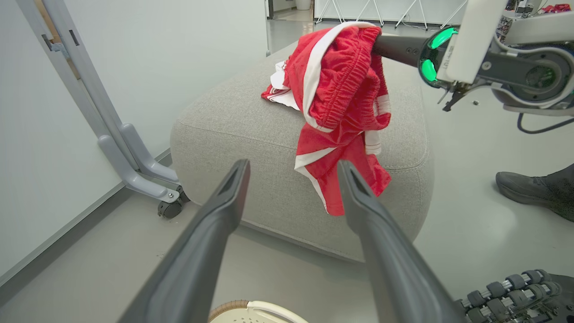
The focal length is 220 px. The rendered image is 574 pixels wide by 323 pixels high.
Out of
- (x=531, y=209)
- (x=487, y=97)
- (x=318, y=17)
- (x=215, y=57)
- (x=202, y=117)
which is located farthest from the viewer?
(x=318, y=17)

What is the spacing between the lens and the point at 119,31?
0.570 metres

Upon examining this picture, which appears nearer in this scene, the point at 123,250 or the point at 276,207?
the point at 276,207

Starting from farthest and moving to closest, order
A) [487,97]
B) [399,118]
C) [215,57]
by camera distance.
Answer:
[487,97] > [215,57] > [399,118]

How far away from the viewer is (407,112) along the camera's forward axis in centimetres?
43.4

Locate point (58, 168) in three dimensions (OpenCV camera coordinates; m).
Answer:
(-0.562, 0.034, 0.510)

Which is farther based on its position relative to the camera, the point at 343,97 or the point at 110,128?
the point at 110,128

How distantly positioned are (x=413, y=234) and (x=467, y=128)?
0.899 meters

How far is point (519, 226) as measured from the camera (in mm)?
597

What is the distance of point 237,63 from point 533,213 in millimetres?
1257

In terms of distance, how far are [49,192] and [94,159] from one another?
4.88 inches

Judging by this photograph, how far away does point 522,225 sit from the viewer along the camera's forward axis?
599mm

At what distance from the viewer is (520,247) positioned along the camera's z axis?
0.549 m

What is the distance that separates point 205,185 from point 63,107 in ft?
1.303

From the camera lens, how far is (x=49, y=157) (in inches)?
19.24

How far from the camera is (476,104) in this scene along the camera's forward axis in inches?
46.03

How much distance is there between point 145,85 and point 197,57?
246mm

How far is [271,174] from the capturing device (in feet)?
1.301

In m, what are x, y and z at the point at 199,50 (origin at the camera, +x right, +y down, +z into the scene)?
(-0.344, -0.402, 0.843)

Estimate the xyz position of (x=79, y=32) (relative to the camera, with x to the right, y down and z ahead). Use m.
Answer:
(-0.496, -0.288, 0.491)

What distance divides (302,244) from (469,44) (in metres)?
0.473

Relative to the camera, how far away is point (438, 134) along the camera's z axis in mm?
955

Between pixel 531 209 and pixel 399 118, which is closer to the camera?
pixel 399 118
